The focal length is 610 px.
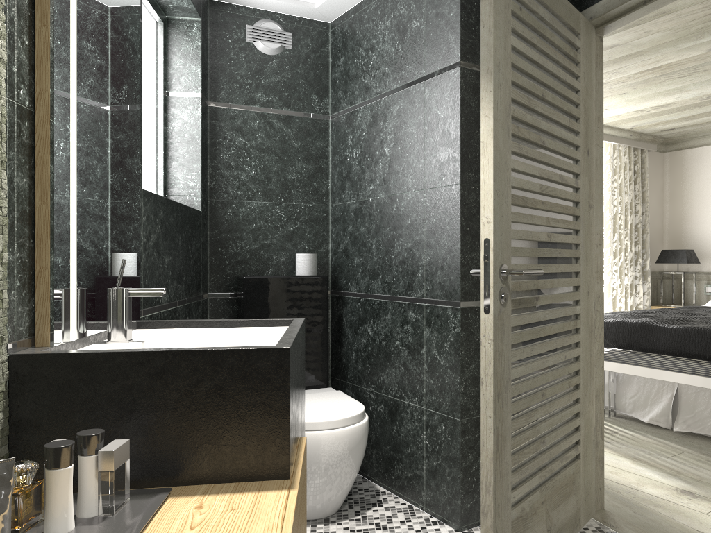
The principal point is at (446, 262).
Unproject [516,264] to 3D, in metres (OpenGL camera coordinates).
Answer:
(0.26, -0.01, -2.29)

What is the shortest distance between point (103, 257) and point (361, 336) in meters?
1.89

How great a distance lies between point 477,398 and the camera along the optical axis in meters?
2.89

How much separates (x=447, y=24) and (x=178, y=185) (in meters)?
1.71

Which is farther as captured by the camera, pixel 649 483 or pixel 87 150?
pixel 649 483

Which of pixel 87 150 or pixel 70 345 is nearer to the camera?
pixel 70 345

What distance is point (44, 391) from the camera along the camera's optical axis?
138 centimetres

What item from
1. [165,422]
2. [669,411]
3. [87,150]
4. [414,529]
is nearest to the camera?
[165,422]

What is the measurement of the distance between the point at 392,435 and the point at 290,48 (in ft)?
7.93

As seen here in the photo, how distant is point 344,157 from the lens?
12.3 ft

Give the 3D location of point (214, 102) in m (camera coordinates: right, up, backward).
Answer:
(-1.36, 0.94, -3.56)

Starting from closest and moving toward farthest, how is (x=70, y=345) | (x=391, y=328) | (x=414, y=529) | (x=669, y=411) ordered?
(x=70, y=345) → (x=414, y=529) → (x=391, y=328) → (x=669, y=411)

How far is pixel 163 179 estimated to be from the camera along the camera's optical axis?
129 inches

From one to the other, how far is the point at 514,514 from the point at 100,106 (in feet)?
6.44

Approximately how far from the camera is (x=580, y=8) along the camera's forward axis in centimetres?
306

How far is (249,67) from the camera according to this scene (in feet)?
12.0

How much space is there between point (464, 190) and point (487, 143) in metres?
0.70

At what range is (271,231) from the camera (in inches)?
147

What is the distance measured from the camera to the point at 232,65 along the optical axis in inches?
142

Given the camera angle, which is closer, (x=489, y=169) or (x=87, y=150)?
(x=87, y=150)

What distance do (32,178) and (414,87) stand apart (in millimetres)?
1981

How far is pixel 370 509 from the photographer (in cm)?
309

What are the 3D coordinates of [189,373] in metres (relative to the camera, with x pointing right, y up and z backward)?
(-0.61, -0.26, -1.44)
